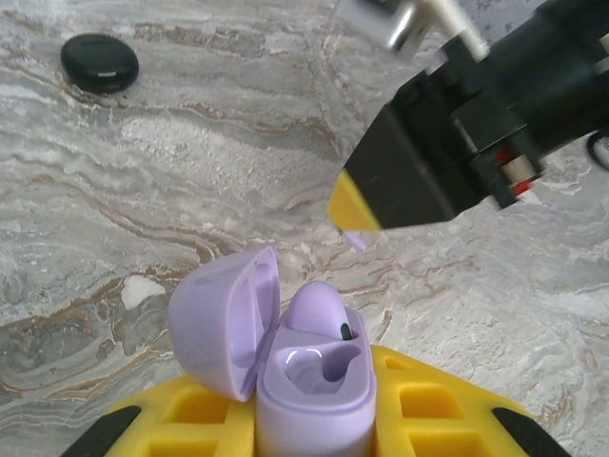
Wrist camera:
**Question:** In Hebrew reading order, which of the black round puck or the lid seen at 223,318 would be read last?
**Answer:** the black round puck

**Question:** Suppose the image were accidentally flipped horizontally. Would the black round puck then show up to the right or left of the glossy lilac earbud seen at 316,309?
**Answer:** right

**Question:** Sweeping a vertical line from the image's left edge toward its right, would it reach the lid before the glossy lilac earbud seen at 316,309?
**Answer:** yes

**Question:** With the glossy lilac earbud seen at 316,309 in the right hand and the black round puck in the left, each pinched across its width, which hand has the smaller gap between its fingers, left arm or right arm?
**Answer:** right arm

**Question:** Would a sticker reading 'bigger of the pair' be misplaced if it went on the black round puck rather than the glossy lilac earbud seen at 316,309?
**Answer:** no

